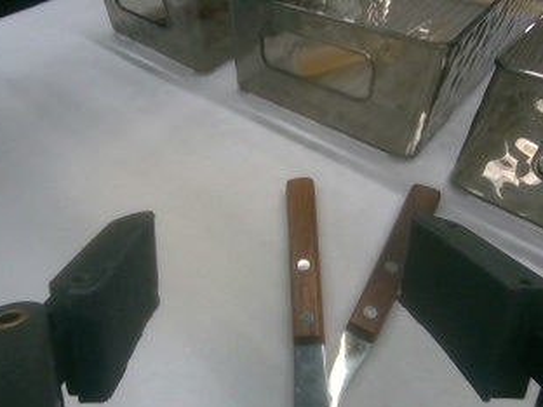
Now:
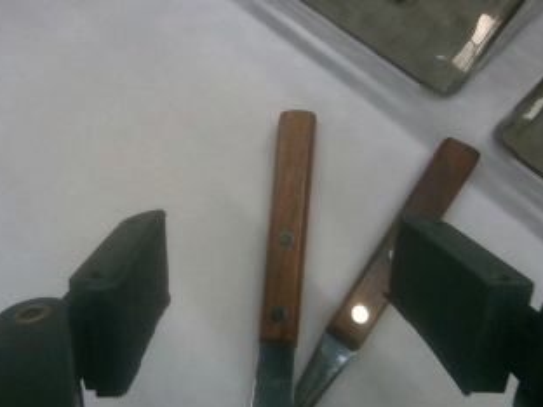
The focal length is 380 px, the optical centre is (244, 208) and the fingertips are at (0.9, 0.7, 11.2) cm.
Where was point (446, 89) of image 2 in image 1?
[407, 154]
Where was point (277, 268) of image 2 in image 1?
[299, 286]
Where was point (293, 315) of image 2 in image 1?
[318, 319]
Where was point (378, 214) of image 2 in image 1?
[372, 245]
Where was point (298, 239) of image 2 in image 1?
[313, 265]
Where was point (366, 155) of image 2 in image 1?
[355, 205]
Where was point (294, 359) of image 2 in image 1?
[324, 354]
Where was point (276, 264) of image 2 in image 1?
[298, 284]
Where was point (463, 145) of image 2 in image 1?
[427, 187]
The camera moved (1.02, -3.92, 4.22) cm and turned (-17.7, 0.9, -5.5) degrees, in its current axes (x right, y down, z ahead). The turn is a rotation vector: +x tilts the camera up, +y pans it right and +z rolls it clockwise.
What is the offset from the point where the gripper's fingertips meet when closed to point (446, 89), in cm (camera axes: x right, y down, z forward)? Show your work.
Same point in image 1: (407, 154)
Lens distortion: small
Without the rotation = (407, 154) rotated by (17.7, -0.9, 5.5) degrees = (425, 43)
Disparity in y = 43 - 89 = -46 px
Pixels from centre = 43 - 208 = -165 px
Depth = (focal length * move down - pixels from centre * move ahead) / disparity = (380 * (-3.92) - (-165) * 4.22) / (-46) = (-1489.6 - (-696.3)) / (-46) = -793.3 / (-46) = 17.2 cm
Right of the camera = (x - centre x) * depth / focal length = (446 - 244) * 17.2 / 380 = 9.1 cm
Down from the camera = (y - centre y) * depth / focal length = (89 - 208) * 17.2 / 380 = -5.4 cm
Offset = (right, down, depth) - fingertips = (9.1, -5.4, 17.2) - (0.9, 0.7, 11.2) = (8.2, -6.1, 6.0) cm
Between the fingers? no
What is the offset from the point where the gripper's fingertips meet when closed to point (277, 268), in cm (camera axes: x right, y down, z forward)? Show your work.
Same point in image 1: (299, 286)
Lens distortion: small
Without the rotation = (299, 286) rotated by (17.7, -0.9, 5.5) degrees = (290, 172)
Disparity in y = 172 - 268 = -96 px
Pixels from centre = 172 - 208 = -36 px
Depth = (focal length * move down - pixels from centre * move ahead) / disparity = (380 * (-3.92) - (-36) * 4.22) / (-96) = (-1489.6 - (-151.92)) / (-96) = -1337.68 / (-96) = 13.9 cm
Right of the camera = (x - centre x) * depth / focal length = (277 - 244) * 13.9 / 380 = 1.2 cm
Down from the camera = (y - centre y) * depth / focal length = (268 - 208) * 13.9 / 380 = 2.2 cm
Offset = (right, down, depth) - fingertips = (1.2, 2.2, 13.9) - (0.9, 0.7, 11.2) = (0.3, 1.5, 2.7) cm
Between the fingers? no
